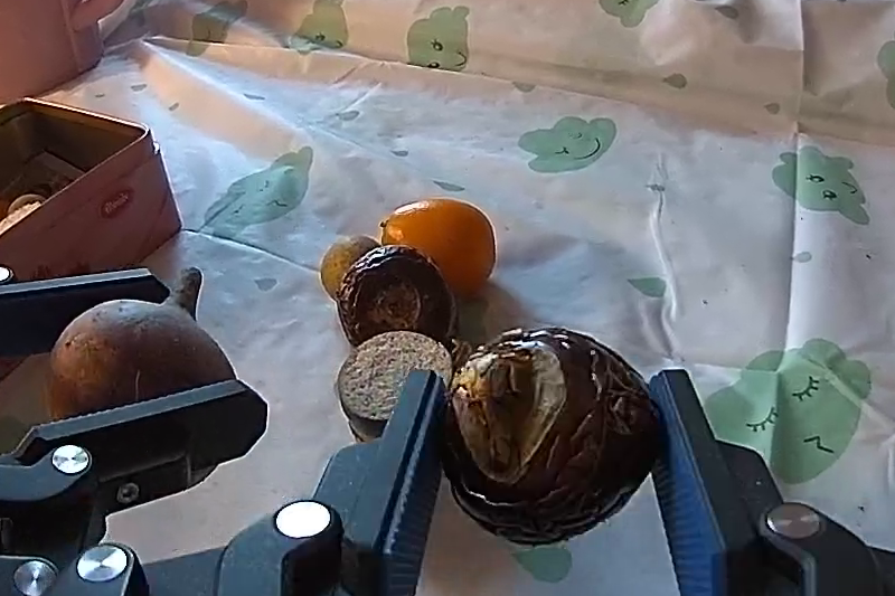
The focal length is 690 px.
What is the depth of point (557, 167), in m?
0.318
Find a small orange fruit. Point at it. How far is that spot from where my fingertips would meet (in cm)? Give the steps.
Where the fingertips would meet: at (545, 399), depth ≈ 12.9 cm
Small orange fruit: at (442, 229), depth ≈ 23.0 cm
Forward = object depth − fingertip depth = 23.0 − 12.9 = 10.1 cm
Right of the fingertips ≈ -3.4 cm
Down from the fingertips ≈ -3.0 cm
Distance = √(forward² + right² + down²) = √(10.1² + (-3.4)² + (-3.0)²) = 11.1 cm
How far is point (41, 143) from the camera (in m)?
0.323
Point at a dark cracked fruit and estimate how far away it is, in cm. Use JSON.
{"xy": [554, 431], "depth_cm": 9.8}
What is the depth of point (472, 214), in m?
0.238
